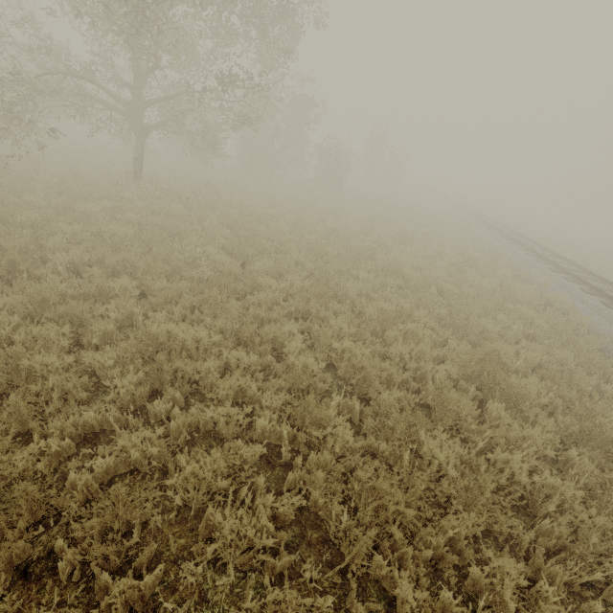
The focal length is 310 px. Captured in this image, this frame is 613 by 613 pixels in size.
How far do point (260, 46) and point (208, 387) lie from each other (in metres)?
14.6

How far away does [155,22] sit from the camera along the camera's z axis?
8.78 m

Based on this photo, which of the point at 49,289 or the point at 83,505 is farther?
the point at 49,289

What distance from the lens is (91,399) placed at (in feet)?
13.2

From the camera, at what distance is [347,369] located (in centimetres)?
534

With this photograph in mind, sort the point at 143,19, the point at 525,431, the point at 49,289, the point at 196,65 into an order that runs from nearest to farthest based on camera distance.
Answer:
the point at 525,431
the point at 49,289
the point at 143,19
the point at 196,65

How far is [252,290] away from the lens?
7484 mm

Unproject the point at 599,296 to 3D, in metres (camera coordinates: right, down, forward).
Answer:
(10.40, -0.36, 10.89)

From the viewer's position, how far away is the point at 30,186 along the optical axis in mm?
9703

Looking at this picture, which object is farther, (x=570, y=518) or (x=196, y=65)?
(x=196, y=65)

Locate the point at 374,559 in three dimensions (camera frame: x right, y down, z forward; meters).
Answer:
(0.62, 2.34, 2.84)

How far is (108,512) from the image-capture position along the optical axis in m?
2.76

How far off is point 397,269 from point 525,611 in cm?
837

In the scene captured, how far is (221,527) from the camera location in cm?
274

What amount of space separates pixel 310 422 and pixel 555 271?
1417 cm

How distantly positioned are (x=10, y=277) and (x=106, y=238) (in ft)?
8.48

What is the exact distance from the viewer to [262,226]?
1079cm

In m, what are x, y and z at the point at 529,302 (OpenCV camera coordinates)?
(7.15, -0.14, 9.84)

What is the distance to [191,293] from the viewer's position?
6.86 meters

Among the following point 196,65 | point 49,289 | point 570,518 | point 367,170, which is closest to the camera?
point 570,518

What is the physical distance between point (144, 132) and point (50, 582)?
15.4 metres

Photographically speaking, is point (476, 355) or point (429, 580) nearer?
point (429, 580)
